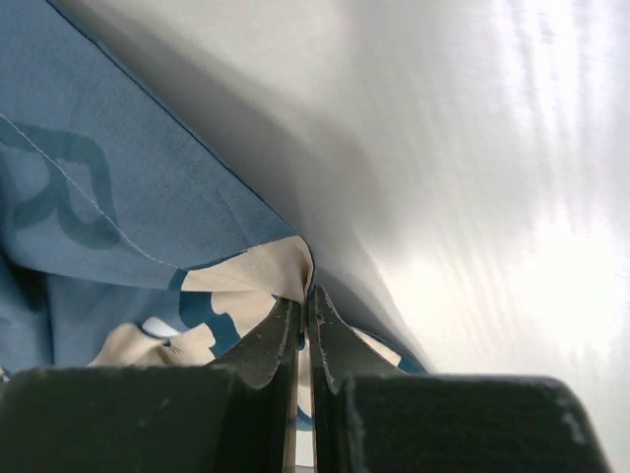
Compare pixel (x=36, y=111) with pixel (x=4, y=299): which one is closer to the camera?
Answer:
pixel (x=36, y=111)
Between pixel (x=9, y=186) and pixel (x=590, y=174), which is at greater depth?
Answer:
pixel (x=9, y=186)
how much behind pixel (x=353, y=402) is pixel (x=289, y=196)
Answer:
approx. 103 millimetres
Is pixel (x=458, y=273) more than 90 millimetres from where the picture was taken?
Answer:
yes
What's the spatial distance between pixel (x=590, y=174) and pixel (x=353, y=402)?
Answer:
approx. 111 millimetres
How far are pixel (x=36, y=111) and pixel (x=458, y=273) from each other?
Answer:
approx. 157 millimetres
